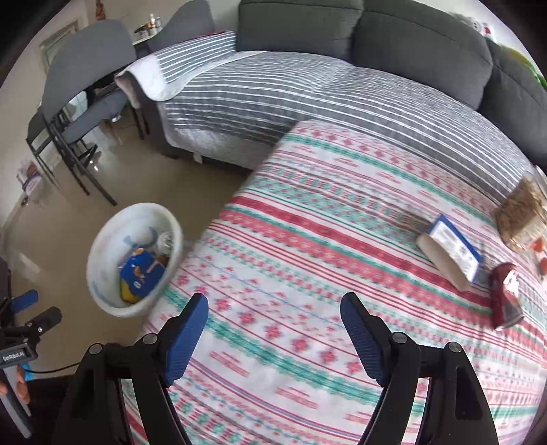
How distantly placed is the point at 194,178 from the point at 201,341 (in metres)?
0.737

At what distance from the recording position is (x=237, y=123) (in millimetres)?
483

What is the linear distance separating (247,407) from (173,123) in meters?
0.772

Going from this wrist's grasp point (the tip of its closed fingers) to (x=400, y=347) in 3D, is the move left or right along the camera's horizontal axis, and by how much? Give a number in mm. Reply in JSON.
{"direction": "right", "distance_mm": 47}

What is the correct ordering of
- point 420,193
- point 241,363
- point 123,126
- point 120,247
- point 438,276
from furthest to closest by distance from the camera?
1. point 123,126
2. point 120,247
3. point 420,193
4. point 438,276
5. point 241,363

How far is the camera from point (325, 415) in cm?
13.7

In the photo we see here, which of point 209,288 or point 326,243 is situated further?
point 326,243

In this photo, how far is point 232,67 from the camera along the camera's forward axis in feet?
1.609

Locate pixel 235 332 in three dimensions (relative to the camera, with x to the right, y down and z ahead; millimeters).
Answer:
(-37, 88, 184)

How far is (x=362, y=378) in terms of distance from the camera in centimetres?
15.3

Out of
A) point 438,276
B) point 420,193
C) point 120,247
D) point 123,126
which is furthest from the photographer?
point 123,126

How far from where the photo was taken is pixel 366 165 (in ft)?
0.961

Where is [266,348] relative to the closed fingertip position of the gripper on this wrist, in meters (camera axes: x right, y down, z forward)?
(-0.009, 0.063, 0.046)

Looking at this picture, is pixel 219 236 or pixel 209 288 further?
pixel 219 236

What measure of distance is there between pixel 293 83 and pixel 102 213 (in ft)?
3.124

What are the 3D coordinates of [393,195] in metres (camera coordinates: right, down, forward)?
(0.168, -0.063, 0.261)

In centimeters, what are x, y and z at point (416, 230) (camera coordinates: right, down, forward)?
(18.4, -1.3, 23.1)

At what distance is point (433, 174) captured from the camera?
27.3 cm

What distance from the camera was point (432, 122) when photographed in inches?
11.32

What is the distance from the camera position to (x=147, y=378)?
49 mm

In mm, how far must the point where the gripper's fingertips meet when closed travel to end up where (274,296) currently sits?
76

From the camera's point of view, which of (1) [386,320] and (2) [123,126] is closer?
(1) [386,320]

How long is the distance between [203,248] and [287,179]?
0.478 feet

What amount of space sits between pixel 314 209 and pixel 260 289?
0.382ft

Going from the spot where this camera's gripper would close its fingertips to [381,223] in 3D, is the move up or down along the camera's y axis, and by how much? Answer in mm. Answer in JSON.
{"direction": "up", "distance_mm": 58}

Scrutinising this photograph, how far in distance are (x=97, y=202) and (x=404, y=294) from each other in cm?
123.3

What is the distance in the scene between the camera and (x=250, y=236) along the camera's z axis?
0.785ft
